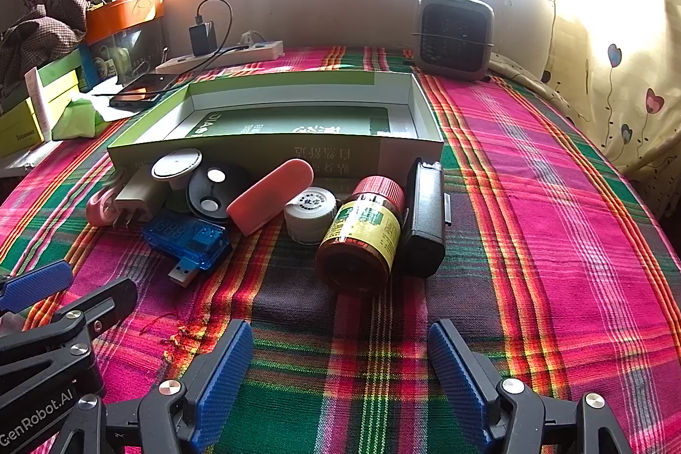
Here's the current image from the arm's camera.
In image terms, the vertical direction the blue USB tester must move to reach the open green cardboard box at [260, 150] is up.
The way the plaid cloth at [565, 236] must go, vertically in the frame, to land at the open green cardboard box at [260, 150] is up.
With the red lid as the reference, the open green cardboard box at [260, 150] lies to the left in the picture.
